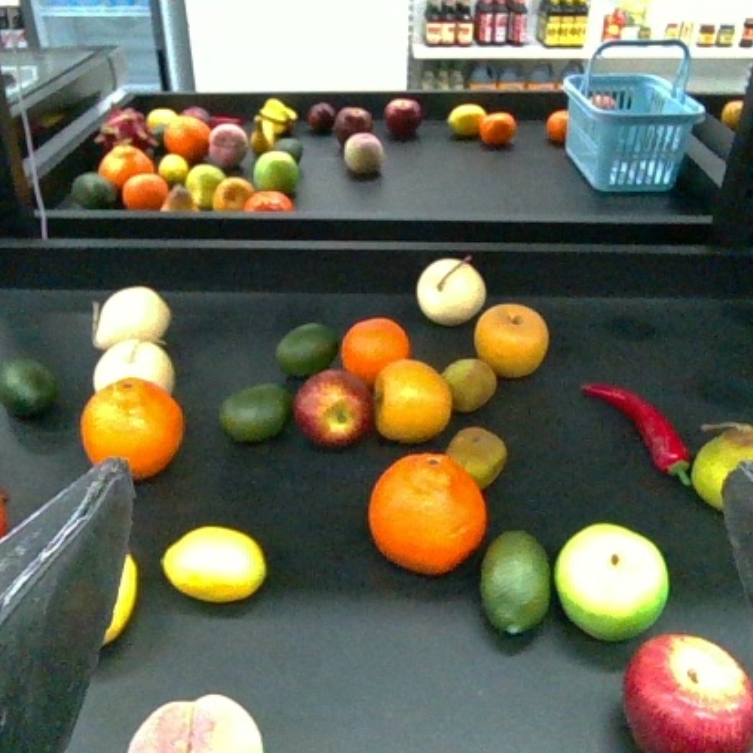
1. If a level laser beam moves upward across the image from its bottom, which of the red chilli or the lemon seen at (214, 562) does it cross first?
The lemon.
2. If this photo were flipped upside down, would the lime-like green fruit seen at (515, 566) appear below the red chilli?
No.
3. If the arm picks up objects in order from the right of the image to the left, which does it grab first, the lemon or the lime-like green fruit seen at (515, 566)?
The lime-like green fruit.
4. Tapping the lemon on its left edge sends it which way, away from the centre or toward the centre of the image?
Toward the centre.
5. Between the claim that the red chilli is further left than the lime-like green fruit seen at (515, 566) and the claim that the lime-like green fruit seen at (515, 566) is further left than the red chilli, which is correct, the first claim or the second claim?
The second claim.
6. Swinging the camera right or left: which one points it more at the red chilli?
Right.
